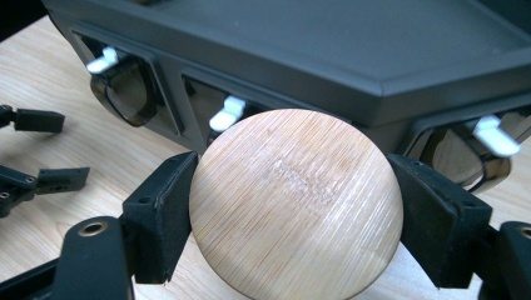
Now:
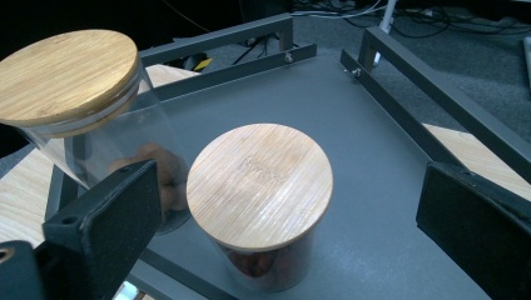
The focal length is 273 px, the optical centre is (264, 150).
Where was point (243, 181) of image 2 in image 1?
moved
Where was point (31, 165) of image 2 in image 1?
[29, 36]
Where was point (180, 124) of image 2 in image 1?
out of view
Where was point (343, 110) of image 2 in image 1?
out of view
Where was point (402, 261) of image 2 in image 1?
[390, 31]
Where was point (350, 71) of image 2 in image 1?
out of view
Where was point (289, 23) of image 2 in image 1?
out of view
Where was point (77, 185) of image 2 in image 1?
out of view
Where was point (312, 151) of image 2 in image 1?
moved
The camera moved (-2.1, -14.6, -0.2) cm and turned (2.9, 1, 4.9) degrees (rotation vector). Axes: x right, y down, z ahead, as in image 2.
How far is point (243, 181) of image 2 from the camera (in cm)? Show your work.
Same point in image 1: it moved, so can't triangulate
Estimated depth: about 12.4 cm
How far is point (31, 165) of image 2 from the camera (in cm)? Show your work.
Same point in image 1: (29, 36)
Lens distortion: small
With the camera's turn undone = (29, 36) rotated by (-2.9, -1, -4.9) degrees = (17, 71)
Shift in y = 71 - 165 = -94 px
Pixels from centre = 71 - 150 = -79 px
Depth = (focal length * move down - pixels from centre * move ahead) / shift = (273 * (-14.6) - (-79) * (-0.2)) / (-94) = (-3985.8 - 15.8) / (-94) = -4001.6 / (-94) = 42.6 cm
